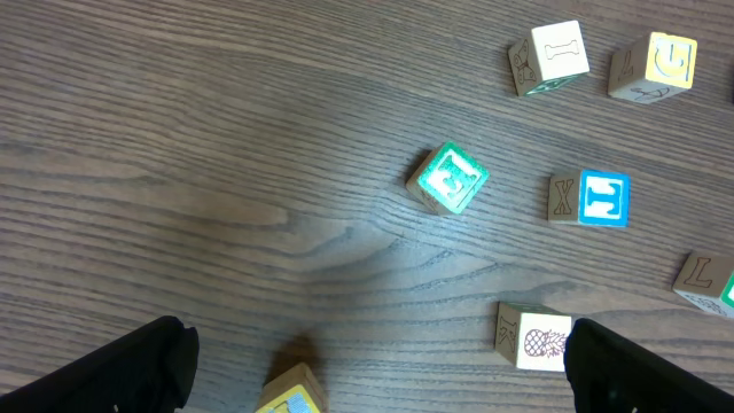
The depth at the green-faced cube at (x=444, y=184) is 20 cm.
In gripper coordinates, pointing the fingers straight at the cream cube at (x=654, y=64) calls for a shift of 17 cm to the right and 5 cm up.
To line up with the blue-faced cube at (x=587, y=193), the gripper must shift right.
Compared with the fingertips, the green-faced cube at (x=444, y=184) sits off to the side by 4 cm to the right.
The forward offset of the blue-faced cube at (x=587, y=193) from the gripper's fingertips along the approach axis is 12 cm.
